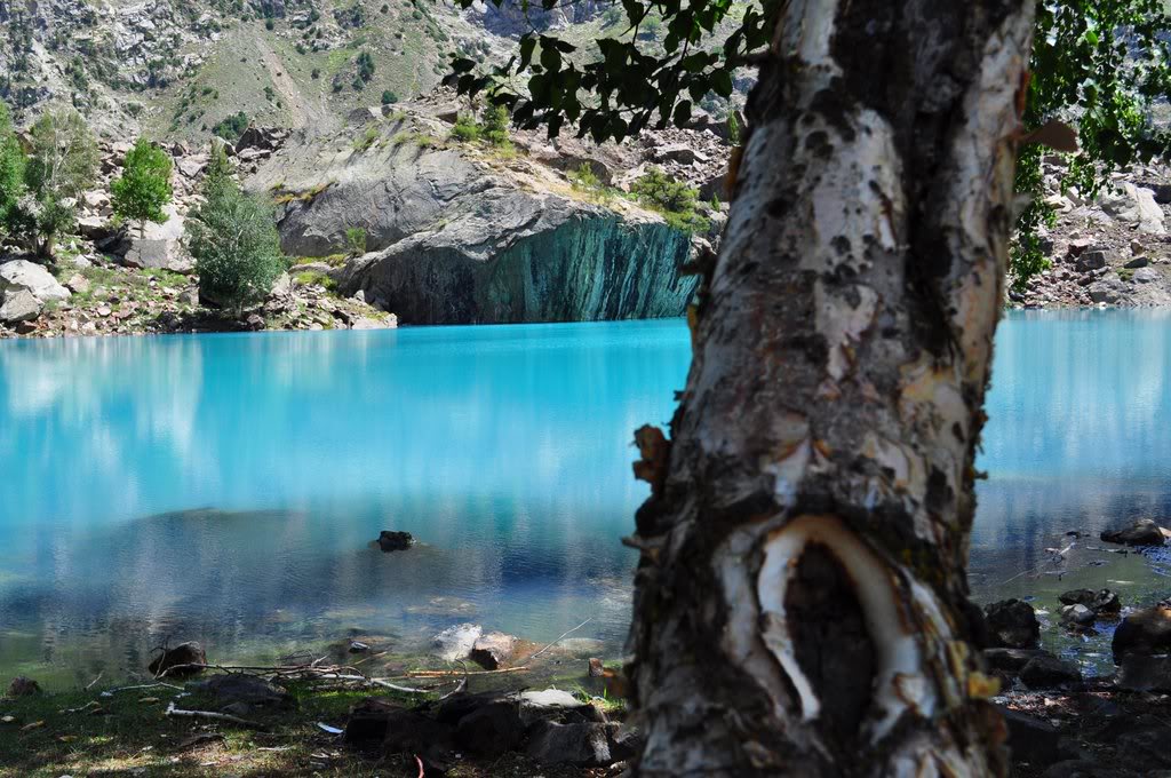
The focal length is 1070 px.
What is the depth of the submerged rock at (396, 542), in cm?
782.8
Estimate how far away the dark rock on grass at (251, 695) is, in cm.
403.5
